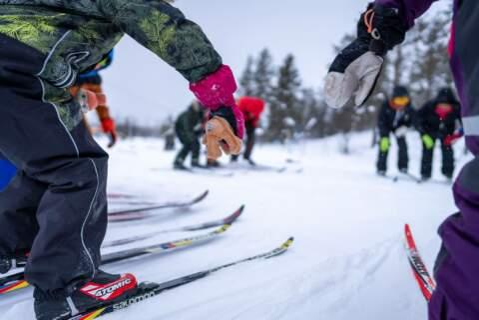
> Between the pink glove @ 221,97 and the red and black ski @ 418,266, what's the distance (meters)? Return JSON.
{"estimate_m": 1.05}
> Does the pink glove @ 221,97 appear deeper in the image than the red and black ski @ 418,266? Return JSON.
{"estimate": false}
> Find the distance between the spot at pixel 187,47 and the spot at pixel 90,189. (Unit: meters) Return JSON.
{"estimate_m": 0.58}
